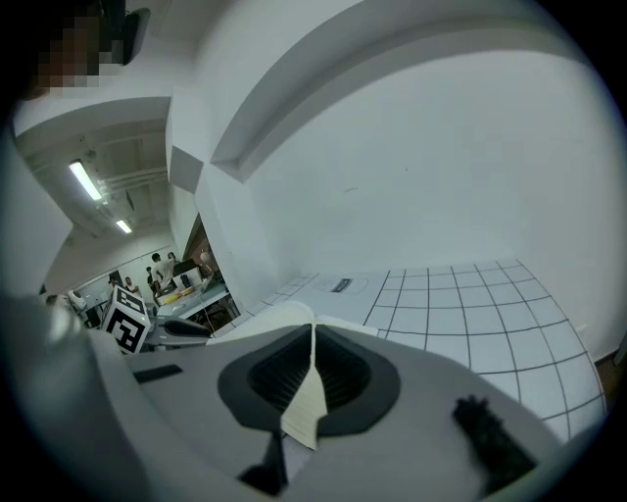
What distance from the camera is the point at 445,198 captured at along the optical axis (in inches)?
11.83

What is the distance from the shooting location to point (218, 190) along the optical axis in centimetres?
67.0

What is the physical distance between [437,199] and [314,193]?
0.396 m

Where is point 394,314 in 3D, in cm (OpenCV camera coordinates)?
(16.0, 12.9, 26.8)

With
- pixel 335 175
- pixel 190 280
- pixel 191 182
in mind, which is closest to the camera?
pixel 335 175

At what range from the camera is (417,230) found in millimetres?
370

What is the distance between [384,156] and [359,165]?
0.080m

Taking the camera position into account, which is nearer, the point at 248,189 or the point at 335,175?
the point at 335,175

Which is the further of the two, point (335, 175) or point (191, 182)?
point (191, 182)

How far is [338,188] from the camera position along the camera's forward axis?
1.539ft

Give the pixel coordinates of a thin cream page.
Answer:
[309,397]

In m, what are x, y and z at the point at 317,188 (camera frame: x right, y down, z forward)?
(0.008, -0.227, 0.515)

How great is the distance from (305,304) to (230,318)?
2261mm

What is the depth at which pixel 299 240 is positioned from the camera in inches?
25.83

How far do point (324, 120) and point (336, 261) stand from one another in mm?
514

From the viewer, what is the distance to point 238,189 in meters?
0.749

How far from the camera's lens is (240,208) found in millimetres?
751

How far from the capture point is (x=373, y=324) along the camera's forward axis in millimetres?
265
